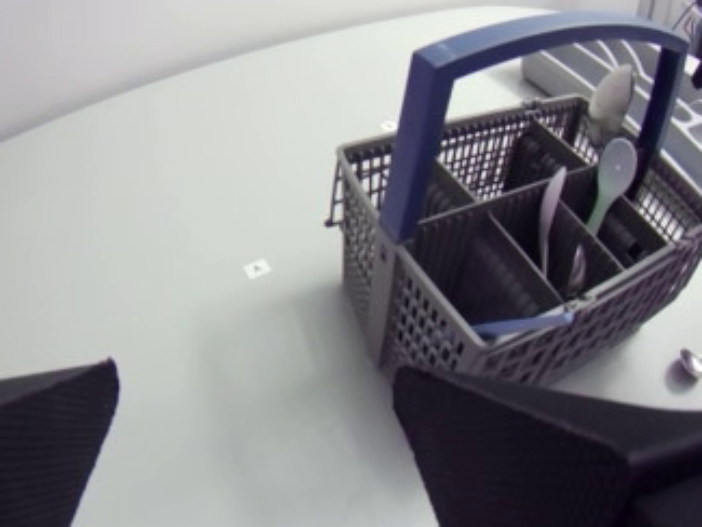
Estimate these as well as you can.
Given point column 523, row 372 and point column 497, row 57, the farther one from the lens is point column 523, row 372.
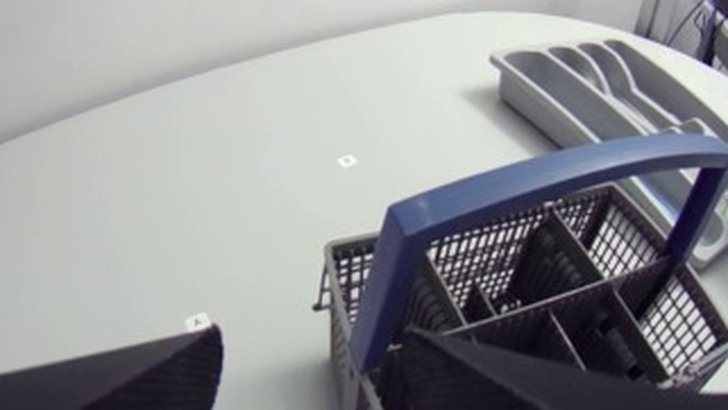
Given point column 178, row 159 and point column 438, row 107, the farther one from the lens is point column 438, row 107.
